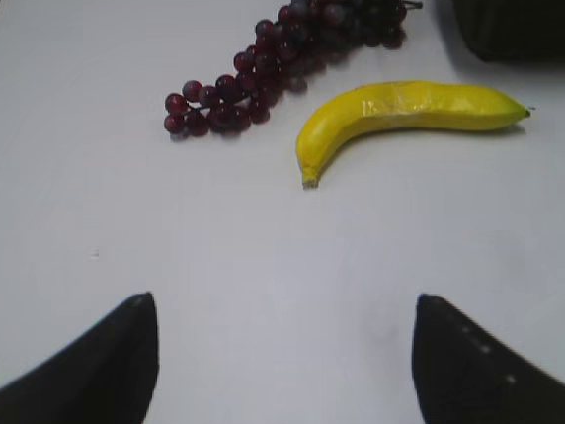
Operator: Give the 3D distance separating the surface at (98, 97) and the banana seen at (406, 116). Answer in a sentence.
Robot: Going straight from the surface at (98, 97) to the banana seen at (406, 116) covers 10.7 inches.
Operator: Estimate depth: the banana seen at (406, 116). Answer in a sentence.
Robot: From where the picture was taken, the banana seen at (406, 116) is about 14.6 inches away.
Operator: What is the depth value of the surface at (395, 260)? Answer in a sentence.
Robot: Relative to the camera, the surface at (395, 260) sits at a depth of 13.3 inches.
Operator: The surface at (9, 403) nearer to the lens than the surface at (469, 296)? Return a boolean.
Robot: True
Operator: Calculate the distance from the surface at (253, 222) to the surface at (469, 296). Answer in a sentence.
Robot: The vector from the surface at (253, 222) to the surface at (469, 296) has a length of 6.1 inches.
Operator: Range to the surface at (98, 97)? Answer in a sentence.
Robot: The depth of the surface at (98, 97) is 17.3 inches.
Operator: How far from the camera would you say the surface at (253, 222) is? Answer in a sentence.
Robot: The surface at (253, 222) lies at roughly 14.2 inches from the camera.
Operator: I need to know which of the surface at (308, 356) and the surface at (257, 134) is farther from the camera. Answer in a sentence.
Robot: Given the surface at (308, 356) and the surface at (257, 134), the farther one from the lens is the surface at (257, 134).
